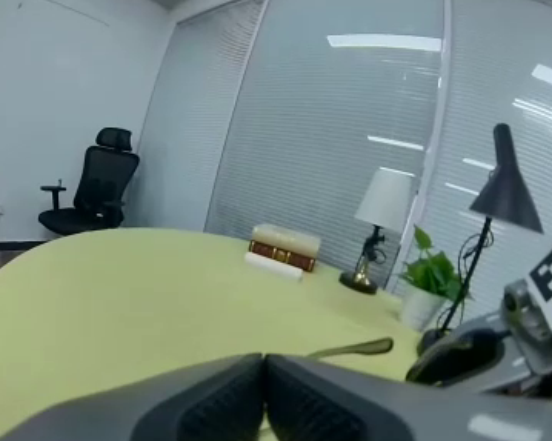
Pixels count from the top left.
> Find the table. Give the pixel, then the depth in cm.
(97, 294), 27.7 cm
